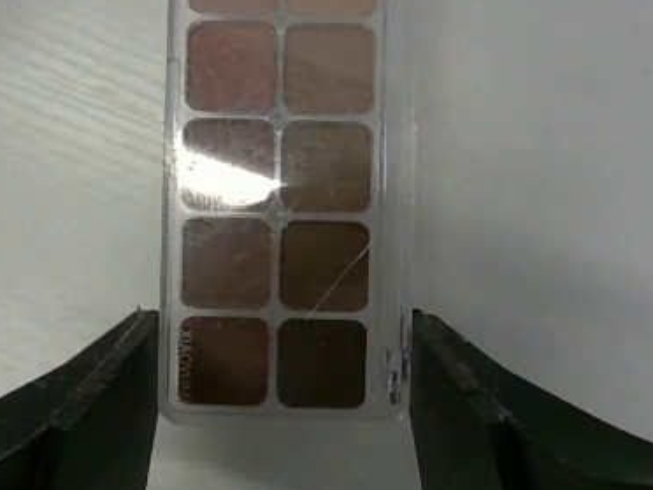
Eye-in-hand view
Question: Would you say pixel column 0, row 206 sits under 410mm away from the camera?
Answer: Yes.

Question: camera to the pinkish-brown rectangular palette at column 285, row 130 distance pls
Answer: The pinkish-brown rectangular palette at column 285, row 130 appears at a camera distance of 146mm.

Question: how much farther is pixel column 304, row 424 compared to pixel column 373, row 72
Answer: From the viewpoint, pixel column 304, row 424 is farther than pixel column 373, row 72 by approximately 28mm.

